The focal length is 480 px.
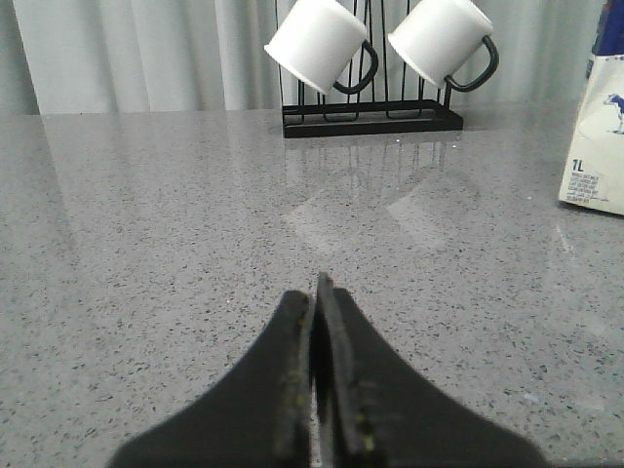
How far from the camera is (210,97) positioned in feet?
2.526

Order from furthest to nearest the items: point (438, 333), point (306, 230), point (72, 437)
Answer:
point (306, 230) → point (438, 333) → point (72, 437)

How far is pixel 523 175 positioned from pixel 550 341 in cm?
24.6

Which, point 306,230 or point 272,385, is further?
point 306,230

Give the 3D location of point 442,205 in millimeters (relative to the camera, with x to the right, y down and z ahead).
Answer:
(105, -6, 389)

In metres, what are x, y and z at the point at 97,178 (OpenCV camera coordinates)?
(-0.213, -0.033, 0.475)

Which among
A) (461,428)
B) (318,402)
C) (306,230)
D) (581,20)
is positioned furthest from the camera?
(581,20)

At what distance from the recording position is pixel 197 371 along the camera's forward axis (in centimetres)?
22.2

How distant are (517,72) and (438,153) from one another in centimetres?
35.5

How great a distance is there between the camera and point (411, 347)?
9.15 inches

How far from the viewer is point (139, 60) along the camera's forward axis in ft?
2.411

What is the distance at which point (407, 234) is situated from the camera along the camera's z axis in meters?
0.342

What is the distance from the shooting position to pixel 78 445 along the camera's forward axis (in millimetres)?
187

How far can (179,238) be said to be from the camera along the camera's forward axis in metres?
0.348

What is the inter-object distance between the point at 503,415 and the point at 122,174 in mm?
414

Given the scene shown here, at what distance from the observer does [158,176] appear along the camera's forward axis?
0.472 metres

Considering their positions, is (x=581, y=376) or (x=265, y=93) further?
(x=265, y=93)

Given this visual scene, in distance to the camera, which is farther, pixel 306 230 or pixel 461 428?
pixel 306 230

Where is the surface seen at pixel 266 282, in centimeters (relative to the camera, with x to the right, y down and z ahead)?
(-2.8, 4.2, 29.0)

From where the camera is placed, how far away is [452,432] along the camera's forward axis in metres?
0.062

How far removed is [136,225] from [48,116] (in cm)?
48.2

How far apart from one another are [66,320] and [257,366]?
223mm

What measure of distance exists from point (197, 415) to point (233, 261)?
0.252 meters
